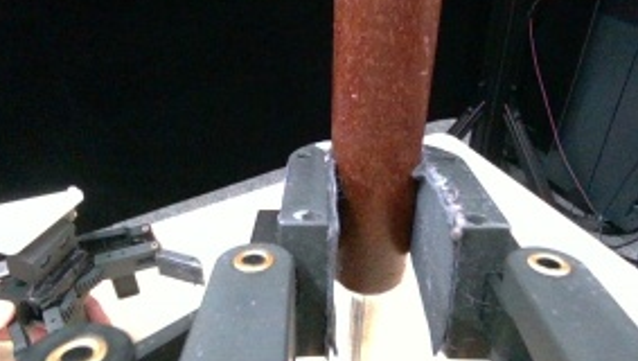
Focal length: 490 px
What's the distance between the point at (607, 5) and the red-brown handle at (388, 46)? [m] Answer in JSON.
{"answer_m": 1.259}
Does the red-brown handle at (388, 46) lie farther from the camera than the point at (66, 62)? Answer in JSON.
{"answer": false}
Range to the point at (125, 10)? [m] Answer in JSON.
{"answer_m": 0.826}
